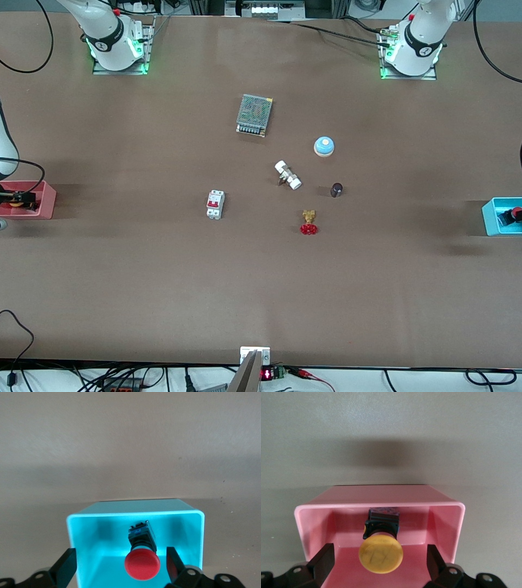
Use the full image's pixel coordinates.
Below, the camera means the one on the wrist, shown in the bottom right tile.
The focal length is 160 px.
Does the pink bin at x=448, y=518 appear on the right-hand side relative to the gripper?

Yes.

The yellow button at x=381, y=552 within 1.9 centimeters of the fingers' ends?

No.

